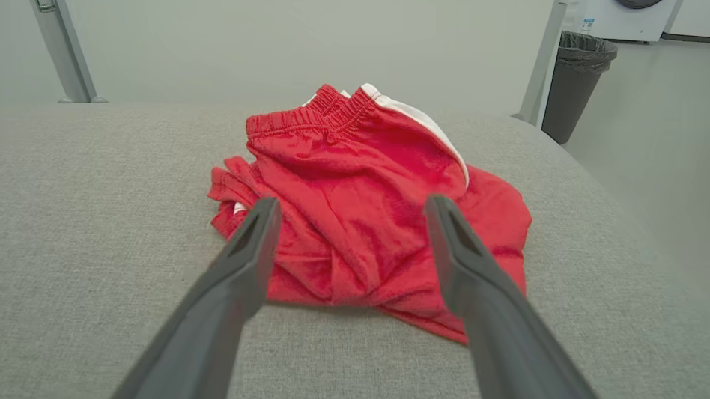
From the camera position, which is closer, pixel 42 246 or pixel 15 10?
pixel 42 246

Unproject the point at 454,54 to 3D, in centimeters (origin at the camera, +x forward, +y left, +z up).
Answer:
(71.5, -19.5, 28.5)

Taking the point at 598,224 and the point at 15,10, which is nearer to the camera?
the point at 598,224

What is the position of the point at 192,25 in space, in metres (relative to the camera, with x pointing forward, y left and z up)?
(0.675, 0.311, 0.336)

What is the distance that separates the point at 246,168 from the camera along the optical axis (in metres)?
0.254

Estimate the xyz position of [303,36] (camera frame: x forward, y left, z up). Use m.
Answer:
(0.691, 0.098, 0.315)

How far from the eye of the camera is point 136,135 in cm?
36.5

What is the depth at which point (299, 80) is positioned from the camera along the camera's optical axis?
0.743 meters

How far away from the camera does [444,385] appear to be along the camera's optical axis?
7.90 inches

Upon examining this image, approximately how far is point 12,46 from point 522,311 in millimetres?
989

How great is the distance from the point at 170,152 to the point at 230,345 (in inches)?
12.49

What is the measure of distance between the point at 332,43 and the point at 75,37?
20.22 inches

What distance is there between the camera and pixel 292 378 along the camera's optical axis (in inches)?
7.83

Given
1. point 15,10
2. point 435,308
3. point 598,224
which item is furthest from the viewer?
point 15,10

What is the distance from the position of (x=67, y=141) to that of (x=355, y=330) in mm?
344

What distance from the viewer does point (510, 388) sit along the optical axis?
64 mm

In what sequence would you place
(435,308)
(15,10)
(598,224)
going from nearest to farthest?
(435,308), (598,224), (15,10)

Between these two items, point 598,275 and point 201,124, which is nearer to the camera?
point 598,275

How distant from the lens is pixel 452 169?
27.1 centimetres

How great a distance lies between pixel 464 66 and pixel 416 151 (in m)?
0.527

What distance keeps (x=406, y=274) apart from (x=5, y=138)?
431 mm

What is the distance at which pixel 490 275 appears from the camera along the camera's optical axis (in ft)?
0.267

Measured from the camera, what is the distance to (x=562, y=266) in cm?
26.6
